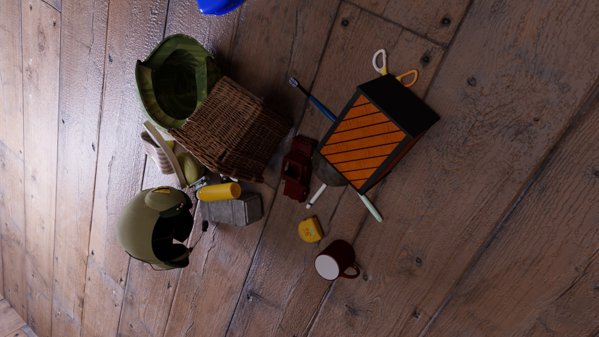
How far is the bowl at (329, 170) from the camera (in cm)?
99.7
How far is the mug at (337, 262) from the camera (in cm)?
106.6
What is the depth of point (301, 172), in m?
1.04
